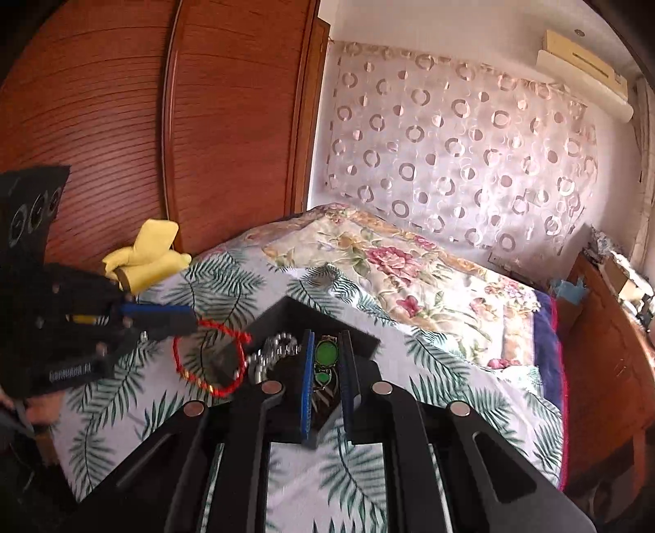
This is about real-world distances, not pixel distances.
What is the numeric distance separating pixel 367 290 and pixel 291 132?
2.909ft

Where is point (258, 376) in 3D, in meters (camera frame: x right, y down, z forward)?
(-0.074, 0.107, 0.251)

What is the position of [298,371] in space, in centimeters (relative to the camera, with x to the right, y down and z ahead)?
(-1.0, 3.5, 8.9)

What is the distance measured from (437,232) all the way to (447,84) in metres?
1.216

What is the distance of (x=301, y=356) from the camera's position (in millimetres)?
99

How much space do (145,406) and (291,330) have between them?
210 mm

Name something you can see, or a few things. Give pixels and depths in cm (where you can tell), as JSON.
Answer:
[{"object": "wooden wardrobe", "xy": [123, 123]}, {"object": "bracelet", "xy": [209, 361]}, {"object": "green-stone necklace", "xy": [326, 355]}, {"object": "black open box", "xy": [287, 314], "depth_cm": 30.9}]

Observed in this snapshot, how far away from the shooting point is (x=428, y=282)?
1.000m

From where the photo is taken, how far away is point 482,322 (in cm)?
81.1

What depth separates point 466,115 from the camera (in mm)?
1345

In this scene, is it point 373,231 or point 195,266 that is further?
point 373,231

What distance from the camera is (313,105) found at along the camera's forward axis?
5.895 feet

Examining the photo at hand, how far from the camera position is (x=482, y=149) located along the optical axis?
4.624ft

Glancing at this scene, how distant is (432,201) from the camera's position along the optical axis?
5.923 feet

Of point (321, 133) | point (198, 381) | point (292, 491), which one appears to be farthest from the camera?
point (321, 133)

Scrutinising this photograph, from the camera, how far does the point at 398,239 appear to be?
4.246 ft

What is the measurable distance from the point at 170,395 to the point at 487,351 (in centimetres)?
86.1
